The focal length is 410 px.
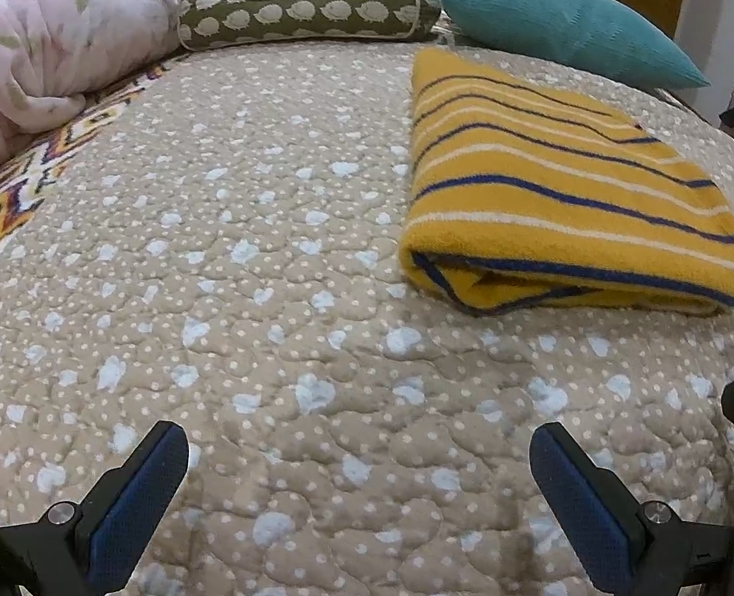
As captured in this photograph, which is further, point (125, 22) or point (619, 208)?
point (125, 22)

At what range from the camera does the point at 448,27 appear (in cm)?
63.1

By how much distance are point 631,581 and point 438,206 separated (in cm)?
15.6

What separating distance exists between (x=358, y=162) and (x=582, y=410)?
221mm

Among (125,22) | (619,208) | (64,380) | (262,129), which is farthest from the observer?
(125,22)

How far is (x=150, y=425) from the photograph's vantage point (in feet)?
0.477

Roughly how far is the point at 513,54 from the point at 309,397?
0.581 meters

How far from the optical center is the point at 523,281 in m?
0.178

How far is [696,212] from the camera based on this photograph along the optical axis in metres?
0.185

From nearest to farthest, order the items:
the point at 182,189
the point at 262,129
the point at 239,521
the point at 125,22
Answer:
1. the point at 239,521
2. the point at 182,189
3. the point at 262,129
4. the point at 125,22

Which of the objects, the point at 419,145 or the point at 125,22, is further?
the point at 125,22

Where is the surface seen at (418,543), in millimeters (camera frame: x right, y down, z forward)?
(18, 85, 121)

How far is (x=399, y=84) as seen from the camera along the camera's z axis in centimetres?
41.4

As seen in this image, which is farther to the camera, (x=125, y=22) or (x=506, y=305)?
(x=125, y=22)

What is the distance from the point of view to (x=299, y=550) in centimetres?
11.8

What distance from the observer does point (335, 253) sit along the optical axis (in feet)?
0.720

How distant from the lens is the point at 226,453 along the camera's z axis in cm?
14.1

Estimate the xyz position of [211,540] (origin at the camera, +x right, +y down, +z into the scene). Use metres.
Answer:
(-0.055, 0.086, 0.117)

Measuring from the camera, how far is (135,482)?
8.0 centimetres

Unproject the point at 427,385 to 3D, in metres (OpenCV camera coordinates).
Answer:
(0.025, 0.036, 0.164)

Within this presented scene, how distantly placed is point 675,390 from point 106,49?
2.382 feet

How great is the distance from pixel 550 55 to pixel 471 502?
590mm

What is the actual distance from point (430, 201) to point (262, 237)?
102mm
